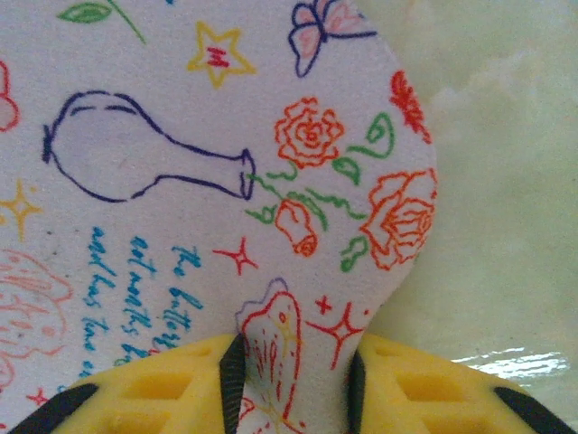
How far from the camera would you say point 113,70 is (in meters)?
0.08

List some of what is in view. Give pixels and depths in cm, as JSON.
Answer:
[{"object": "drawn-on coaster", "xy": [226, 163], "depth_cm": 7.8}]

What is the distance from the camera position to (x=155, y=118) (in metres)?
0.08

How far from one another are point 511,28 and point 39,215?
4.54 inches

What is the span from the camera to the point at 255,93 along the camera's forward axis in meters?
0.07

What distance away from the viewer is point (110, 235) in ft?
0.28

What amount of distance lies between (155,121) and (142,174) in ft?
0.04

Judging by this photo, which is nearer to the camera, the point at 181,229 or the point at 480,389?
the point at 480,389

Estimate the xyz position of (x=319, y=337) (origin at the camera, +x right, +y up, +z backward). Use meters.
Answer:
(0.007, -0.027, -0.079)

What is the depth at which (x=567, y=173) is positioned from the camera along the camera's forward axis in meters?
0.08

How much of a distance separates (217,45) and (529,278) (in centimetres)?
8.9

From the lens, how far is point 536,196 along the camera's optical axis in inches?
3.15

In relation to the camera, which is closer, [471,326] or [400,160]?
[400,160]

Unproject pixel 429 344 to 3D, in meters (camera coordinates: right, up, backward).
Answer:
(0.036, -0.033, -0.091)

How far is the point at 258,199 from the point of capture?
7.9cm

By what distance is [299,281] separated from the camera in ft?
0.26

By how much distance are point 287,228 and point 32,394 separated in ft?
0.29
